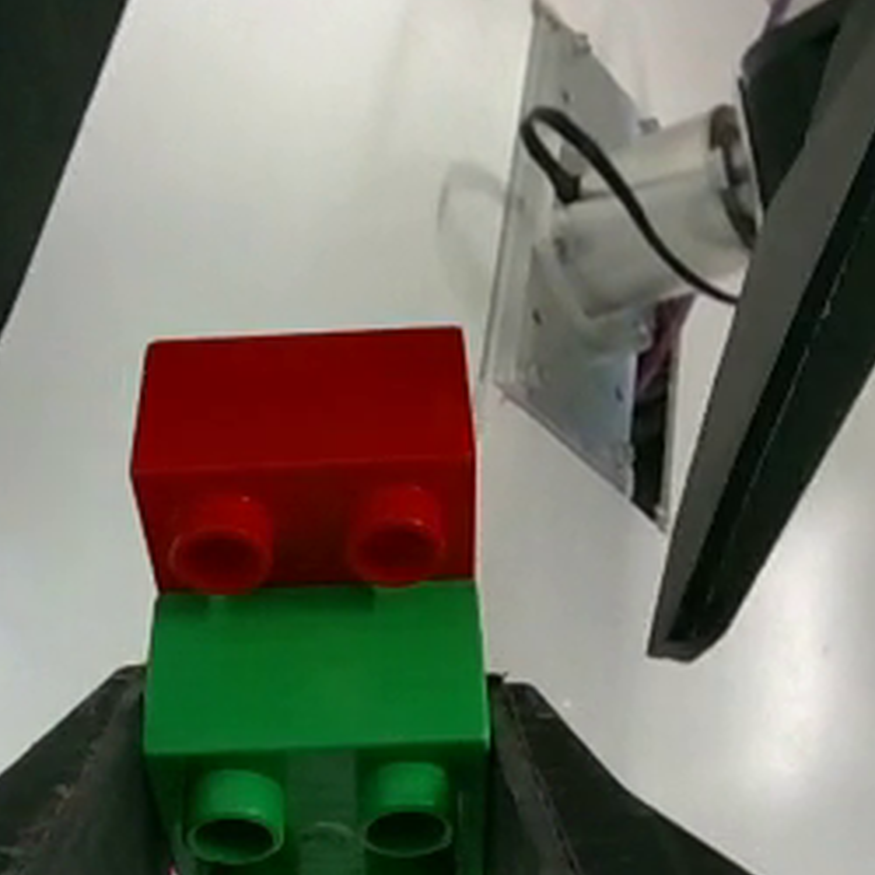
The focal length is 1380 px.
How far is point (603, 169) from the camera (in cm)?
54.2
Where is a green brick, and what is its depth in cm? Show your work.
Location: (313, 715)
Edges: (149, 770), (485, 755)
Span in the image = sqrt((485 - 149)^2 + (770 - 755)^2) = 336 px
Physical span ≈ 3.0 cm
Depth = focal length * physical span / span in the image = 1380 * 3.0 / 336 = 12.3 cm
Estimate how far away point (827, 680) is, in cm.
70.4
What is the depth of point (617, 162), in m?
0.56
